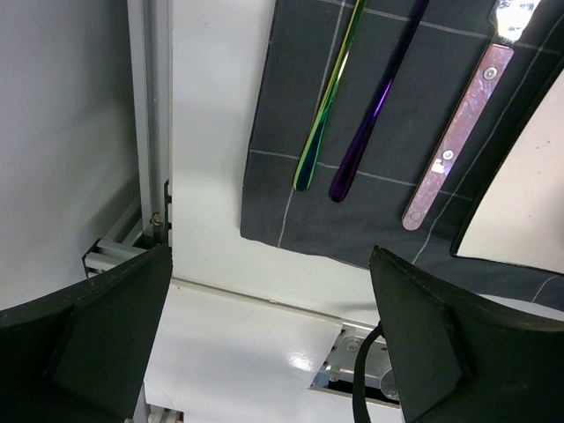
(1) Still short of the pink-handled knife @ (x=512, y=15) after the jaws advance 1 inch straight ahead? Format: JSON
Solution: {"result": true}
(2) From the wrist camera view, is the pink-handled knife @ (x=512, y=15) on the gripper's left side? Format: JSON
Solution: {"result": false}
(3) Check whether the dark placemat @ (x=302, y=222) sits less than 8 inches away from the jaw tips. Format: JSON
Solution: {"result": true}
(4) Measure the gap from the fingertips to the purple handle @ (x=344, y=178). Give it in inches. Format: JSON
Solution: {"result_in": 3.7}
